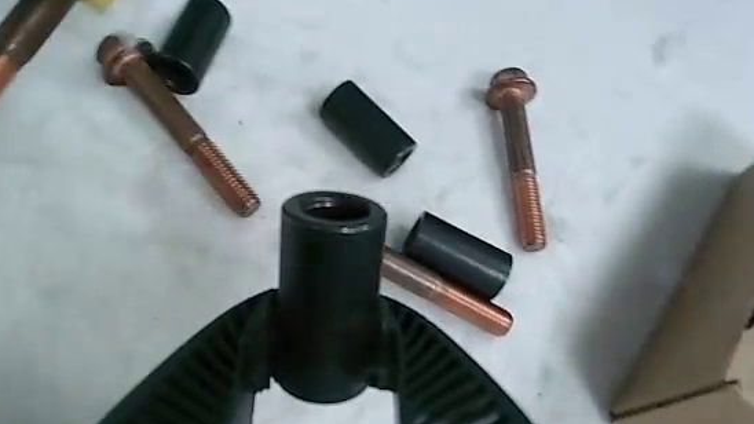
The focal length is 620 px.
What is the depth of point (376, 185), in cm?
22.1
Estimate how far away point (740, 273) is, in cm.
19.5
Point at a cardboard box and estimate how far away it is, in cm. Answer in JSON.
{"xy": [699, 404], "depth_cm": 16.9}
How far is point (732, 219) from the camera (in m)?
0.234
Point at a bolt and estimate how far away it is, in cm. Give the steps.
Pixel: (121, 59)
Edge pixels: (108, 36), (232, 210)
Size in the image = √((232 - 108)² + (210 - 36)²) = 214 px
Physical size ≈ 7.3 cm
Depth = focal length · physical size / size in the image = 620 · 7.3 / 214 = 21.1 cm
